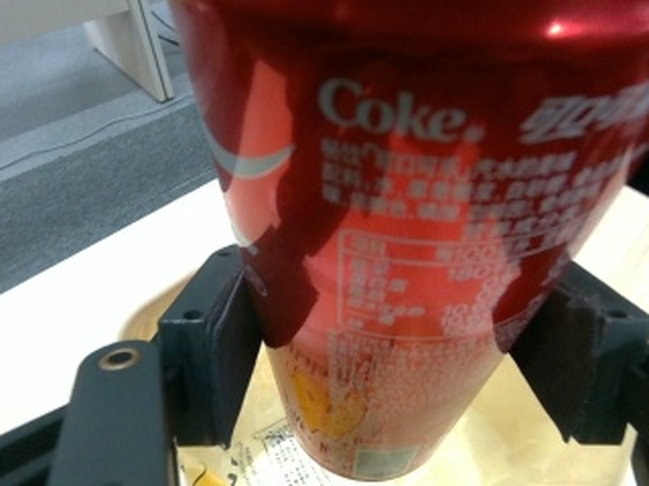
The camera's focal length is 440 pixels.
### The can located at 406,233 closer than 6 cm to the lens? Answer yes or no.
Yes

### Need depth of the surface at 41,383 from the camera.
29.3 cm

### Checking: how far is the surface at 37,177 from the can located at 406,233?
160.8 cm

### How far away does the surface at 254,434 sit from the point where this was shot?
26.6 cm

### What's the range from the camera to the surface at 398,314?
5.6 cm

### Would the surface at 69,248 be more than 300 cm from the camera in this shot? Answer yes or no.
No

